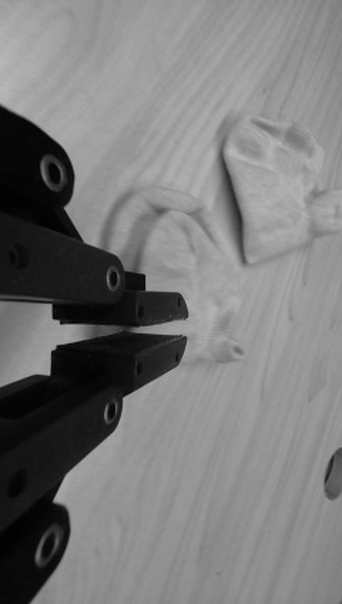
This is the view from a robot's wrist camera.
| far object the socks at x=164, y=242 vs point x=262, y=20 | Point x=262, y=20. |
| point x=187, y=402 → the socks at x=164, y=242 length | 9.6 centimeters. |
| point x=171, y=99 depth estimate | 17.1 centimeters. |
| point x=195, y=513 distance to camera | 19.3 centimeters. |
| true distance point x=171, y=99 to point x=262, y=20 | 10.9 centimeters. |
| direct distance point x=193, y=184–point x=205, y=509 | 20.3 centimeters. |
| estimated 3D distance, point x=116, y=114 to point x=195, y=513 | 23.3 centimeters. |
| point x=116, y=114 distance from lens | 15.2 centimeters. |
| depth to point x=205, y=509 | 19.8 centimeters. |
